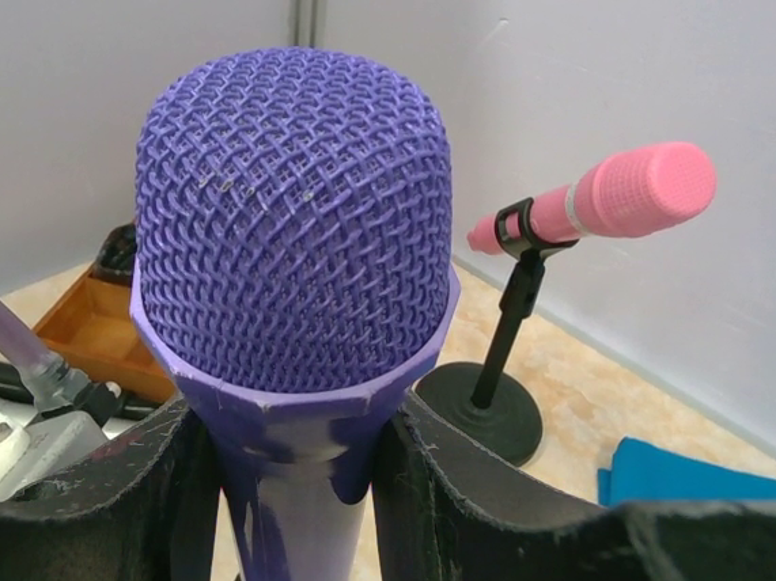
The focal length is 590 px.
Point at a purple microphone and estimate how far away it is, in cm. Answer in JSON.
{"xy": [296, 285], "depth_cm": 7.6}
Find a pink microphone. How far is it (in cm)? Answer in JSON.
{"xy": [644, 190], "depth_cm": 27.6}
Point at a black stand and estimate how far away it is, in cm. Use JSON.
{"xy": [469, 391], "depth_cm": 49.7}
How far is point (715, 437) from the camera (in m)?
0.503
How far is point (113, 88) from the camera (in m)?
0.620
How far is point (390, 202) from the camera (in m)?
0.076
